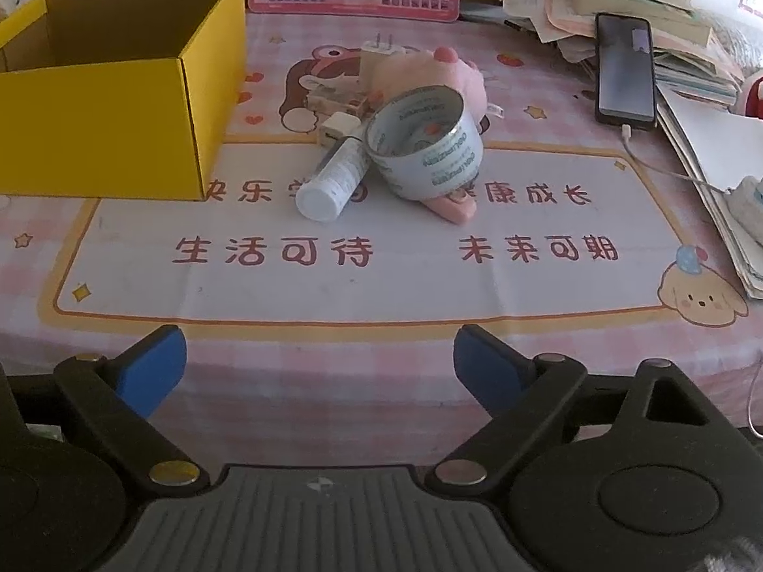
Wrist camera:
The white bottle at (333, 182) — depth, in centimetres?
I'd say 33.7 centimetres.

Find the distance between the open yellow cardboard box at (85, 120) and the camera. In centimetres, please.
It's 31.6 centimetres away.

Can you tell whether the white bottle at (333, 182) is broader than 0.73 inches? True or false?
true

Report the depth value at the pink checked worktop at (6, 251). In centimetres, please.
Somewhere near 32.1 centimetres.

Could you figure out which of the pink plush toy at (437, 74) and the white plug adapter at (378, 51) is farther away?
That's the white plug adapter.

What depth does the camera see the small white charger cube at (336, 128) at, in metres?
About 0.399 metres.

